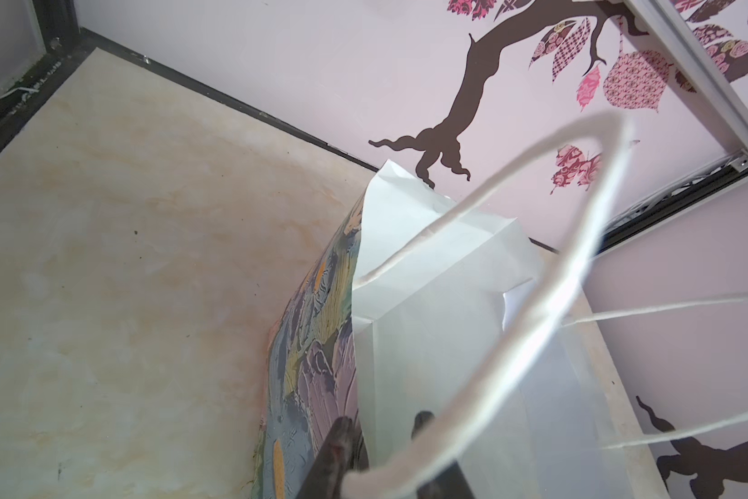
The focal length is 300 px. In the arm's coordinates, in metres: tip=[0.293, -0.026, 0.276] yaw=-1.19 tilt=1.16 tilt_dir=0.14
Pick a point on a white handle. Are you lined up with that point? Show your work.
White handle: at (420, 462)
Spot straight below the gripper: (242, 480)
Error right in the picture ≈ -0.002 m
Error up in the picture ≈ -0.008 m, ignoring height (the point only appears above the landing spot because of the viewpoint)
Picture right, in the arm's axes = (cos(yaw), sin(yaw)) = (cos(-1.19), sin(-1.19)) = (0.372, -0.928)
Picture up, in the arm's axes = (-sin(yaw), cos(yaw)) = (0.928, 0.372)
Move = error right × picture right + error up × picture up = -0.002 × (0.372, -0.928) + (-0.008) × (0.928, 0.372) = (-0.008, -0.001) m
New position = tip + move = (0.293, -0.026) + (-0.008, -0.001) = (0.285, -0.027) m
Length of the move = √((-0.008)² + (-0.001)²) = 0.008 m
Lined up (within 0.02 m)? 0.008 < 0.02, so yes
